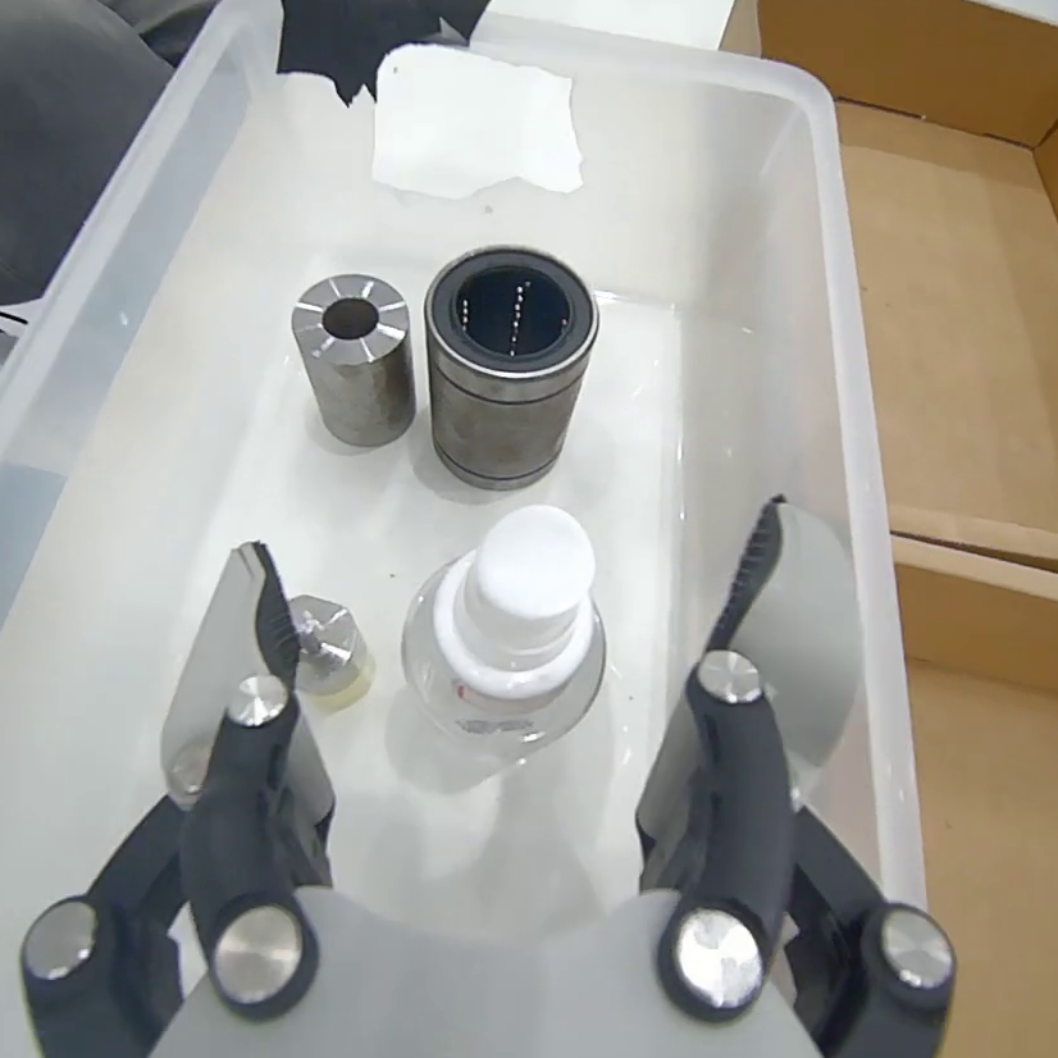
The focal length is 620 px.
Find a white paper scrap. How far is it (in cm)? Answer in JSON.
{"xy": [465, 121], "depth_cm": 21.5}
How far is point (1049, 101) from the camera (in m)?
0.32
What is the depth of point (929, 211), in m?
0.31
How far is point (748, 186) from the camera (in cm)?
21.6
